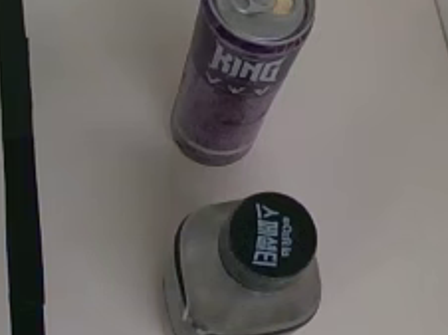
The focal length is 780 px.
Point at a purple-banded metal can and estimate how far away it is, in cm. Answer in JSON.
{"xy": [254, 24], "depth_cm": 37.7}
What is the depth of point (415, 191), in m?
0.538
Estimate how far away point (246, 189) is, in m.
0.509
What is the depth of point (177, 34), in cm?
53.8
